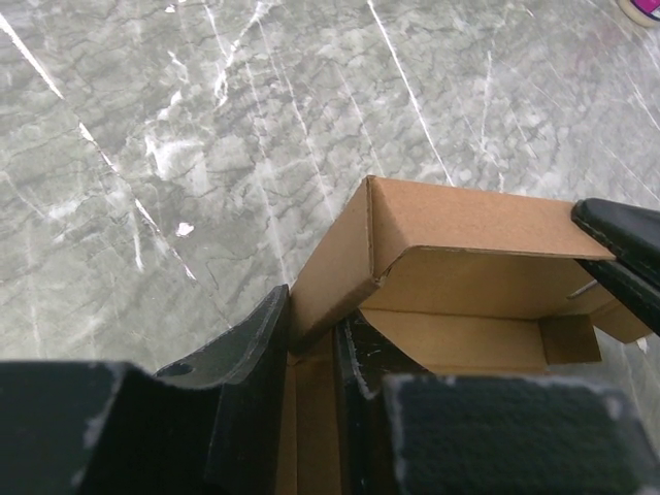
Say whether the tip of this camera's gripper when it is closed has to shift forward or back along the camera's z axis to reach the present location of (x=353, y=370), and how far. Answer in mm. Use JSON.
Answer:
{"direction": "back", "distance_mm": 73}

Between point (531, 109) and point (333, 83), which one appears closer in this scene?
point (333, 83)

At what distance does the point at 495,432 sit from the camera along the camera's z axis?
0.100ft

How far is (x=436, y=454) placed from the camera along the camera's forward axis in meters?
0.030

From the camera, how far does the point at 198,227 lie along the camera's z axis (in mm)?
162

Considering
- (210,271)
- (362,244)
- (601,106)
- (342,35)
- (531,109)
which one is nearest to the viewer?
(362,244)

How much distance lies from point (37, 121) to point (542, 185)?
260mm

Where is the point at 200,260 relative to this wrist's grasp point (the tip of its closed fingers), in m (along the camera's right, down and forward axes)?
(-0.044, -0.014, 0.008)

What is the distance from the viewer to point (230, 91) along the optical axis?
0.634 ft

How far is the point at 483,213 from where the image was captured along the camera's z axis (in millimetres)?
97

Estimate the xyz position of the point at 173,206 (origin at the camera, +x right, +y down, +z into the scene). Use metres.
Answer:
(-0.062, -0.017, 0.162)

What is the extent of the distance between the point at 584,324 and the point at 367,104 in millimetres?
151

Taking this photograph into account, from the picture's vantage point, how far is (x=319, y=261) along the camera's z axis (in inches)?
4.58

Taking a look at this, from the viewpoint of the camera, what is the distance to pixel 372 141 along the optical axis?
21.1 cm

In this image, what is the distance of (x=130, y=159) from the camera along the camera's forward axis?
0.163 m

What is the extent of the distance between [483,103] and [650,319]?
0.194m

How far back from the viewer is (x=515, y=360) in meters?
0.181

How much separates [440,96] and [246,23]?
11.9 cm

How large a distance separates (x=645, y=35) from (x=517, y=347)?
14.89 inches

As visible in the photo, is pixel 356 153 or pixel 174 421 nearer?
pixel 174 421

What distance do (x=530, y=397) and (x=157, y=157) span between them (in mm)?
169

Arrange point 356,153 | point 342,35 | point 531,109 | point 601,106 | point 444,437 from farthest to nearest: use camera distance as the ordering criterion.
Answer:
point 601,106, point 531,109, point 342,35, point 356,153, point 444,437

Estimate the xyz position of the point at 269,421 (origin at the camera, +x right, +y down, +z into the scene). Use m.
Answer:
(-0.014, 0.041, 0.097)

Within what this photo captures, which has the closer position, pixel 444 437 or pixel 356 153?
pixel 444 437

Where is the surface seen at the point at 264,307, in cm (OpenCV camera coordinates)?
(-1.9, 1.7, 11.9)

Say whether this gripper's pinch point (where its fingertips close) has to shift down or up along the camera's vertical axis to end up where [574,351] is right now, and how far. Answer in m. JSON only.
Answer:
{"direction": "down", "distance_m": 0.027}

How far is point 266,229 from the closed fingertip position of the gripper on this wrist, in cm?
4.0
